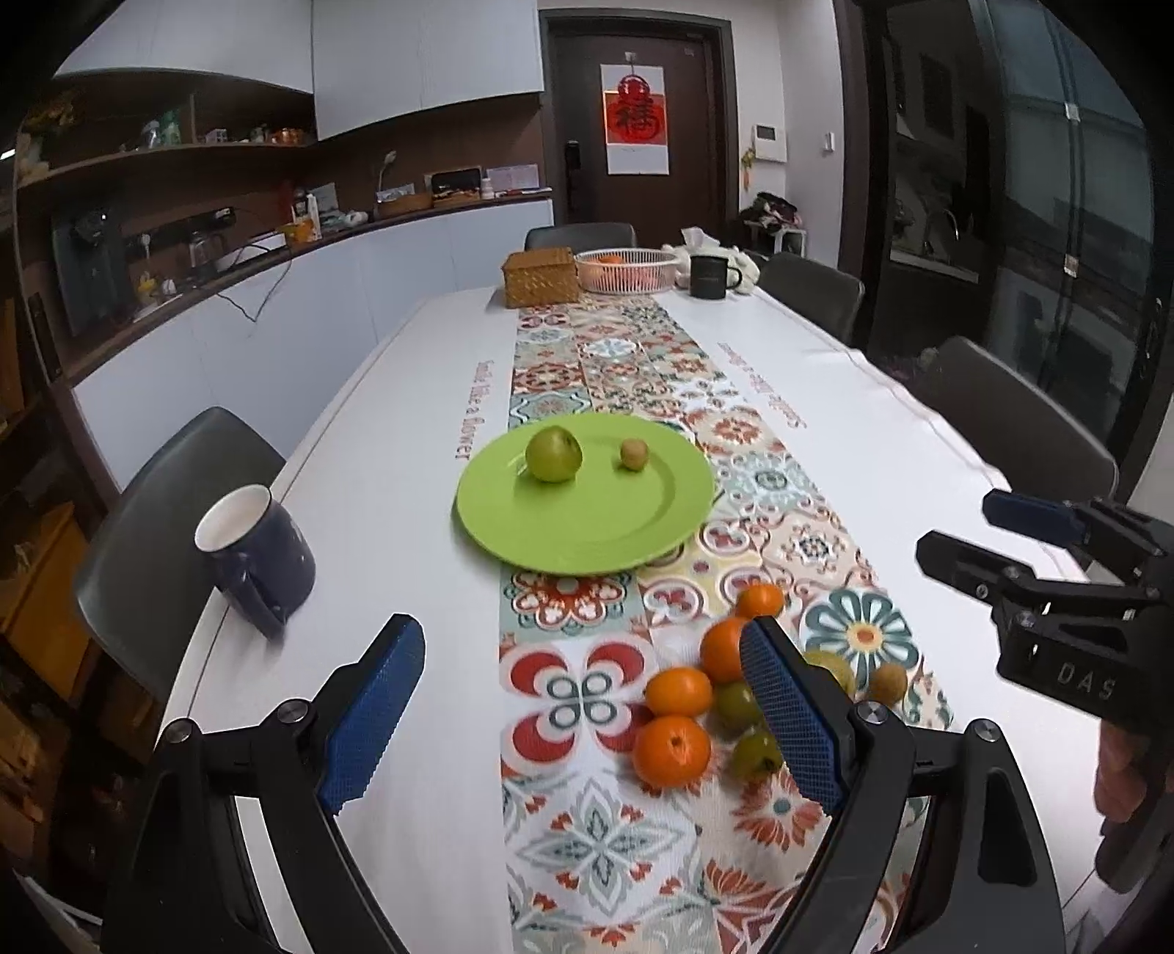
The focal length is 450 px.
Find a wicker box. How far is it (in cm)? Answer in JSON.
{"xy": [540, 276], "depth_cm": 86.5}
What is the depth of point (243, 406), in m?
0.93
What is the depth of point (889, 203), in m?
1.28
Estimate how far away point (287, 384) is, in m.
1.14
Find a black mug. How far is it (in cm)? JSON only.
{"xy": [258, 555], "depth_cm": 26.4}
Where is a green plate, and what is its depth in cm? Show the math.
Pixel: (613, 518)
Edges: (457, 494), (712, 494)
Apparent size = 712 - 457 = 255 px
Actual size ≈ 21.2 cm
Depth = focal length * actual size / apparent size = 450 * 21.2 / 255 = 37.4 cm
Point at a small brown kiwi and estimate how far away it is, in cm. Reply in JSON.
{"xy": [890, 684], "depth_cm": 20.9}
